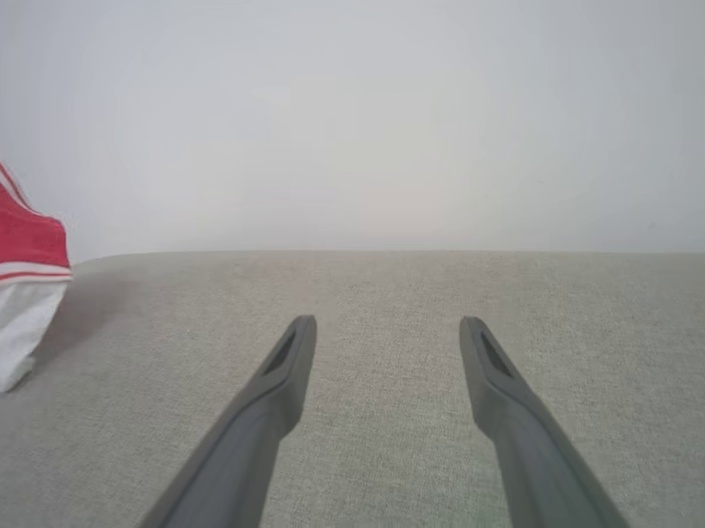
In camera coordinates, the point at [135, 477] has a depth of 21.3 cm.
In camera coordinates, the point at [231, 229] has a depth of 62.5 cm.
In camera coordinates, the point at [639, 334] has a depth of 22.5 cm.
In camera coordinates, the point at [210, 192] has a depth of 59.9 cm.
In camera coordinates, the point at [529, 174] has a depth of 46.2 cm.
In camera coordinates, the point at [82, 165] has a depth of 63.9 cm.
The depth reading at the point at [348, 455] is 19.3 cm.
